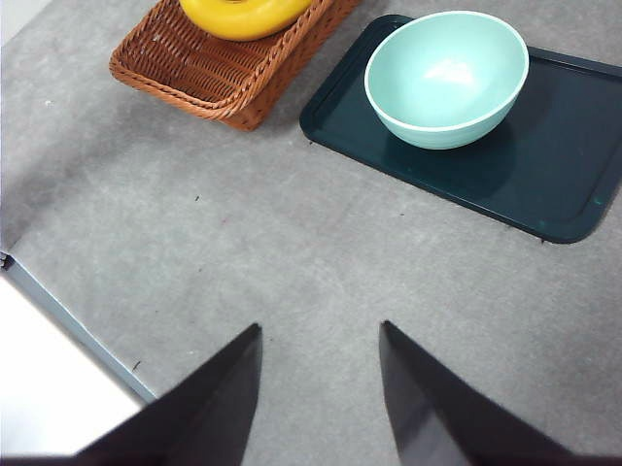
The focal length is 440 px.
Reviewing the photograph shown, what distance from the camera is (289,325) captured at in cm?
33.9

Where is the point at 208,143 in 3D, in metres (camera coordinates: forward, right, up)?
(0.452, -0.114, 0.091)

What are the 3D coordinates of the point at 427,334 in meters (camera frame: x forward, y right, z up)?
(0.309, 0.076, -0.073)

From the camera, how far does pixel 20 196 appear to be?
494 mm

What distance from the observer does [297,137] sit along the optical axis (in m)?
0.423

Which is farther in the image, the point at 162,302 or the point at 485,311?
the point at 162,302

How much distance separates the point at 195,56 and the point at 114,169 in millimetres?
158

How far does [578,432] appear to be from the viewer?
0.261 metres

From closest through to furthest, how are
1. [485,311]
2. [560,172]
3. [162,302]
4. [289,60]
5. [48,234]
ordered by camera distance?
[485,311] → [560,172] → [162,302] → [289,60] → [48,234]

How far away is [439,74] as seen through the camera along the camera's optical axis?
1.270ft

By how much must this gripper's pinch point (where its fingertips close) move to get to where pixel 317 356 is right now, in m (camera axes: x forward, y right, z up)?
(0.200, -0.002, -0.063)

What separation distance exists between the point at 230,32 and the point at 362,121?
17.8 centimetres

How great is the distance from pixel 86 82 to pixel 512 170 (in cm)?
51.5

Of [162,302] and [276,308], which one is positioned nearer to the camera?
[276,308]

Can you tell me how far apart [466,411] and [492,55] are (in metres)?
0.347

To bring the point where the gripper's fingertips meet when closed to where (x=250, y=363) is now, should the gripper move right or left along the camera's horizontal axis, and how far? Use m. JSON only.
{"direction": "left", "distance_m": 0.017}

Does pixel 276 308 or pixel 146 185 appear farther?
pixel 146 185

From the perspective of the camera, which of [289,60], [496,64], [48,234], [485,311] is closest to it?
[485,311]

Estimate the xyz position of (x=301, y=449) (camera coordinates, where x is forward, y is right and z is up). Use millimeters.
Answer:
(298, -12, -147)

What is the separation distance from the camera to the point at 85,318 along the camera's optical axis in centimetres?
39.5

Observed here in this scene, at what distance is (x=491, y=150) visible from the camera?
1.171ft

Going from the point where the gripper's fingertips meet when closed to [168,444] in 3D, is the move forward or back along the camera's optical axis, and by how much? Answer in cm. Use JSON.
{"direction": "back", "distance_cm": 5.4}

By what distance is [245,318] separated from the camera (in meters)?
0.352

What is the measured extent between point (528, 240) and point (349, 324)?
144mm

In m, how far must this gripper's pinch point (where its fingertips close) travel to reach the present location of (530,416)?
0.214

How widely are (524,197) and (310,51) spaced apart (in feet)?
0.852

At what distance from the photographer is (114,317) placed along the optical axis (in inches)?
15.24
